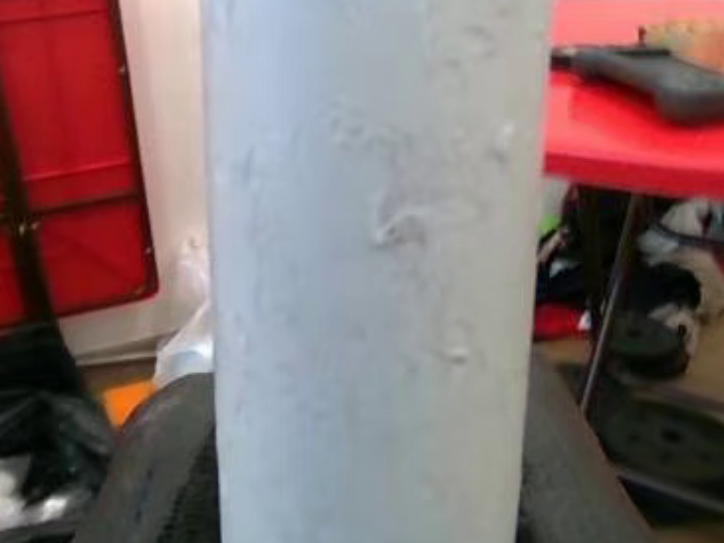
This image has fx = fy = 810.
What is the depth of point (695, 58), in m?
0.842
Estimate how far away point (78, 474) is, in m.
1.094
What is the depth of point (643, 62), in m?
0.822
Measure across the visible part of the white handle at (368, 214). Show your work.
Real span ≈ 2.4 cm
Edges: (209, 214), (536, 214)
Span in pixels = 536 - 209 = 327 px
